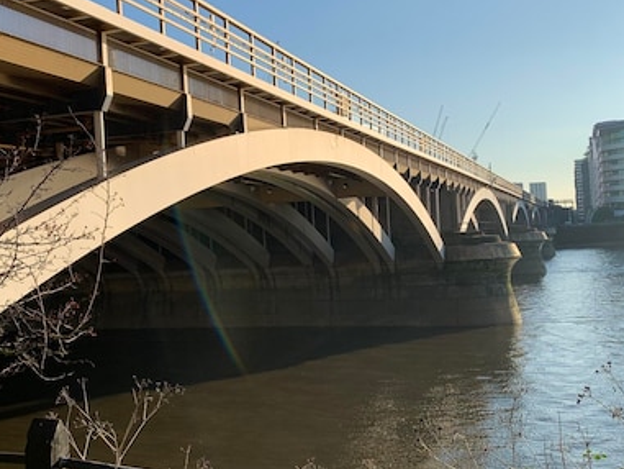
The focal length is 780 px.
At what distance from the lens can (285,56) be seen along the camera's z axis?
59.1 ft

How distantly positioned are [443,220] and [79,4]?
102 feet

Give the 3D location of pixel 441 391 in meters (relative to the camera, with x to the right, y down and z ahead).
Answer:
(3.08, 3.74, 18.82)

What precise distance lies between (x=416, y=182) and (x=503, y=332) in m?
8.07

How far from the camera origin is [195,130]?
1532cm

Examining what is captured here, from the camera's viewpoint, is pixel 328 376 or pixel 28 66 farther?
pixel 328 376

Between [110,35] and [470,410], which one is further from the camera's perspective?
[470,410]

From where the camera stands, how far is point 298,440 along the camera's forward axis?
14.6 m

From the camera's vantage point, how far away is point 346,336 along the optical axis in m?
29.1

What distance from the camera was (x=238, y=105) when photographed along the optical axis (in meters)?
15.5

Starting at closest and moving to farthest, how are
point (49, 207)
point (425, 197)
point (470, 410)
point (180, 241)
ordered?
1. point (49, 207)
2. point (470, 410)
3. point (180, 241)
4. point (425, 197)

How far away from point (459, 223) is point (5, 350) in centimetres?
3739

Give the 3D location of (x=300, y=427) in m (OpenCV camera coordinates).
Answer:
(-0.24, 3.87, 15.70)

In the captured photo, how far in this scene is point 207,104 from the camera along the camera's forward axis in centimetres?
1413

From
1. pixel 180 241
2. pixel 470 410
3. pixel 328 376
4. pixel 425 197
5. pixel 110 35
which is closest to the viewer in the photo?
pixel 110 35

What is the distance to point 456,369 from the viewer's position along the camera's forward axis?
858 inches

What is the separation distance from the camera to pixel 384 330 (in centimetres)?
3047

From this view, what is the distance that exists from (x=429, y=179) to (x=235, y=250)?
9.32m

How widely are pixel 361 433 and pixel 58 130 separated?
7917 mm

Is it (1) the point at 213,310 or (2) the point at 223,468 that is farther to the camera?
(1) the point at 213,310

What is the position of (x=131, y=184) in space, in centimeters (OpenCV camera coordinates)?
(-258, -71, 1102)

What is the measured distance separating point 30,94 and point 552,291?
37.9 meters

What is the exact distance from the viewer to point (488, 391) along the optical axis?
60.2ft
